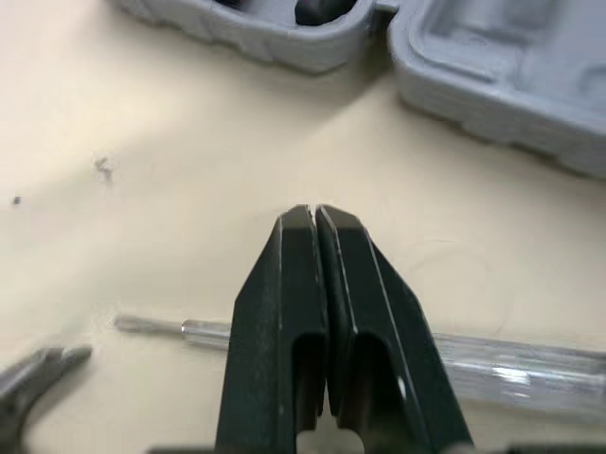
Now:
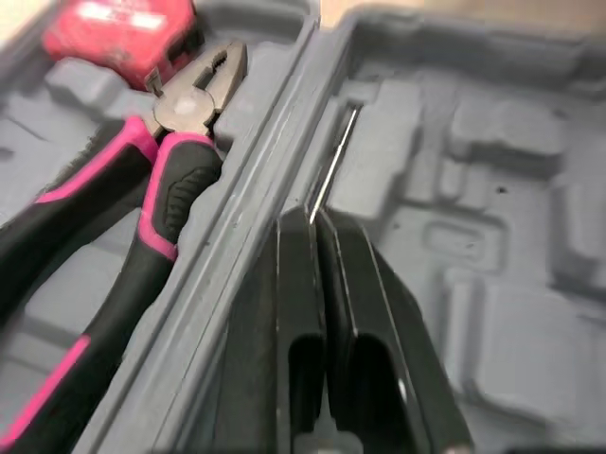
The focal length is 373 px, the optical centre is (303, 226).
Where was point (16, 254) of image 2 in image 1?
out of view
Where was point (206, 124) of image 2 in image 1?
out of view
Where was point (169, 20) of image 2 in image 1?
out of view
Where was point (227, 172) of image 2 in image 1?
out of view
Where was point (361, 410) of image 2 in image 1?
on the gripper
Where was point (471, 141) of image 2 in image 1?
out of view
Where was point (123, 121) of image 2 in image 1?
out of view
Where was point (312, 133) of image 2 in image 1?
out of view
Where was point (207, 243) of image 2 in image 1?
out of view
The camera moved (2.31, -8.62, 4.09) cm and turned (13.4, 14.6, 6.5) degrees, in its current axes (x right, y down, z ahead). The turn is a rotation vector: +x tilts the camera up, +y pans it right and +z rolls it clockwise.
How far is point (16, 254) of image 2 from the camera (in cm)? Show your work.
Match in image 1: out of view, so can't triangulate
Depth by eye: about 10.2 cm
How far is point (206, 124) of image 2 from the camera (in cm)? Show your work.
Match in image 1: out of view, so can't triangulate
Depth by eye: about 12.4 cm
